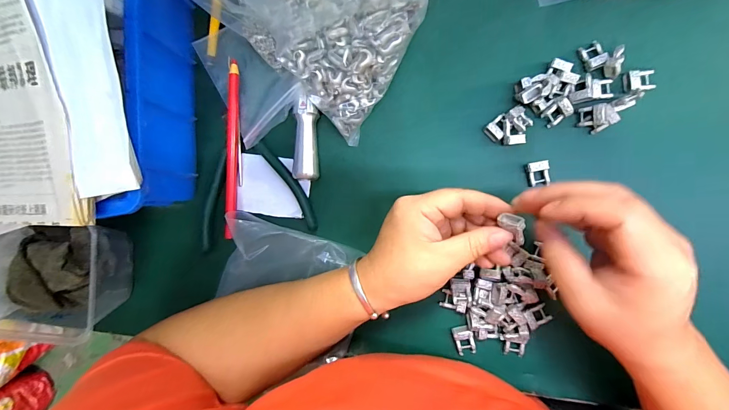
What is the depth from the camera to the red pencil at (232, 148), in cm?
31.1
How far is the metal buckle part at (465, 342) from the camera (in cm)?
28.7
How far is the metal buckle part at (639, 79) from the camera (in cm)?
27.0
